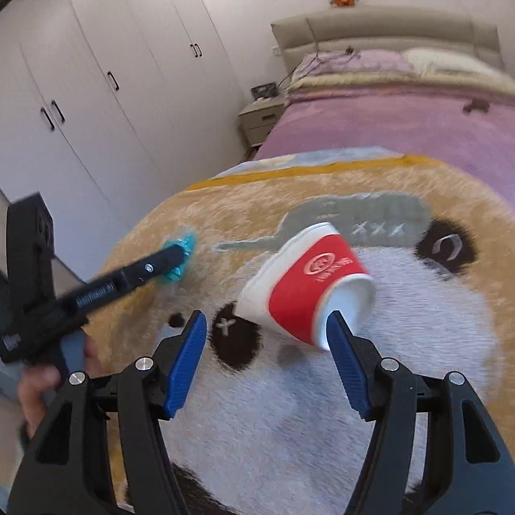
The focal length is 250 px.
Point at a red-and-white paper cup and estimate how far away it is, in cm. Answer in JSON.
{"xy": [313, 276], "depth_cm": 13.7}
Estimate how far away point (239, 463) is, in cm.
11.4
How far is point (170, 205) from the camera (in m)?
0.341
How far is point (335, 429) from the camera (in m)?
0.114
